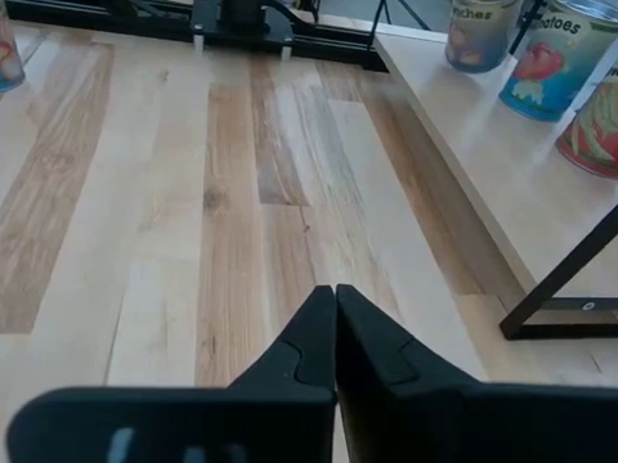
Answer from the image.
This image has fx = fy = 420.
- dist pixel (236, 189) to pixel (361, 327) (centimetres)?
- 26.7 cm
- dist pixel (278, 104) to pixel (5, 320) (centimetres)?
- 31.8 cm
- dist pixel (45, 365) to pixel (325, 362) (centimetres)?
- 20.1 cm
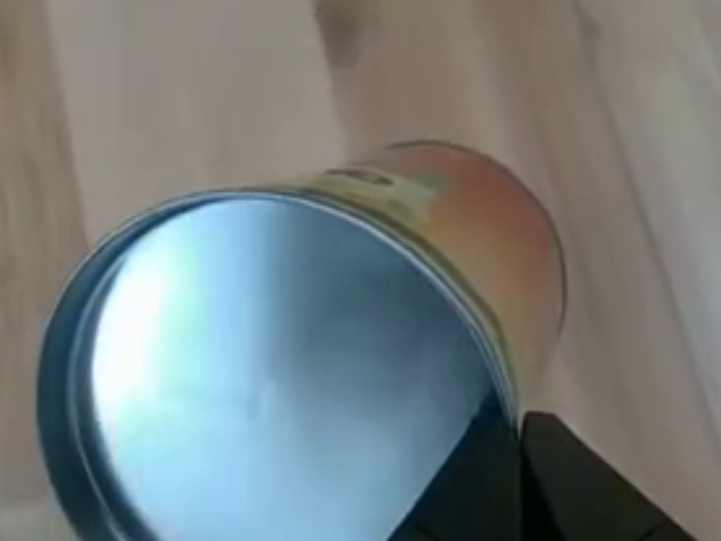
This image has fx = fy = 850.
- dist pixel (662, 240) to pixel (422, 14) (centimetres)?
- 9.7 cm
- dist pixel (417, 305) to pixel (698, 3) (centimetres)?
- 17.0 cm
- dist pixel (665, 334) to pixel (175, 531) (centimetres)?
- 14.8 cm
